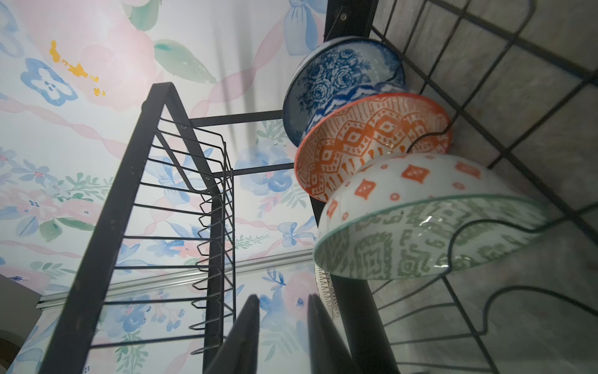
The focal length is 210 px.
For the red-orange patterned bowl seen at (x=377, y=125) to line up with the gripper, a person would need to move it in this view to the left.
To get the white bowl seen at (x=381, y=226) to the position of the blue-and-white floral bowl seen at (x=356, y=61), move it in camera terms 0.018 metres left, 0.141 metres up and 0.011 metres forward.
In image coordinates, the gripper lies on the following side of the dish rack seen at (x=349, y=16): left.
